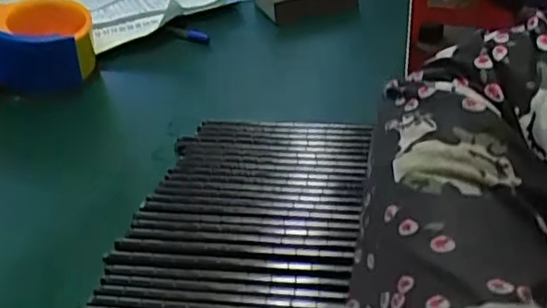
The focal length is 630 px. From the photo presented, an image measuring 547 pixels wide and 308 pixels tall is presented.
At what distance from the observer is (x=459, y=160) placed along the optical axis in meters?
0.249

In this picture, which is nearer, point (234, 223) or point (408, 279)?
point (408, 279)

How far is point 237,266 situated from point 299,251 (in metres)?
0.038

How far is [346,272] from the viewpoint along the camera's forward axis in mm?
357

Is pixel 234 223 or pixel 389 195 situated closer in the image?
pixel 389 195

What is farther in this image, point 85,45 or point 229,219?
point 85,45

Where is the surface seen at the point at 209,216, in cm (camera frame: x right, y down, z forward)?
(-4.1, 4.0, 40.6)

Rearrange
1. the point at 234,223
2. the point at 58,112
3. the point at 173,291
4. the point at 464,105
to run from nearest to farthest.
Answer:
the point at 464,105 → the point at 173,291 → the point at 234,223 → the point at 58,112

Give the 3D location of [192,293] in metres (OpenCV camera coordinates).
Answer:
(-0.046, 0.079, 0.353)

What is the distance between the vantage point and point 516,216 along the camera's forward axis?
0.238 metres

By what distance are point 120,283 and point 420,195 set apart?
199mm

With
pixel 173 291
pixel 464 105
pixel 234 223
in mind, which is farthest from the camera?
pixel 234 223

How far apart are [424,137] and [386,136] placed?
0.031m

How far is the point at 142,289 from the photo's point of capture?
0.360m

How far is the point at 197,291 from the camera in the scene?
0.354 meters

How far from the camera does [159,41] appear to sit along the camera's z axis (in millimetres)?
658

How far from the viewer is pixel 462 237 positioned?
233 millimetres

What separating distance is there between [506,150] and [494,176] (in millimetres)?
19

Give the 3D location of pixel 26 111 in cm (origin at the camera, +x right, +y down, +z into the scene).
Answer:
(-23.0, -4.0, 58.0)

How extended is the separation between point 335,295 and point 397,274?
0.107 metres

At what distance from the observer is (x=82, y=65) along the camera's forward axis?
57.5 centimetres

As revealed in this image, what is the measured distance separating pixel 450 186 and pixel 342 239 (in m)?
0.146

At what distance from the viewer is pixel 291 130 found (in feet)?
1.564
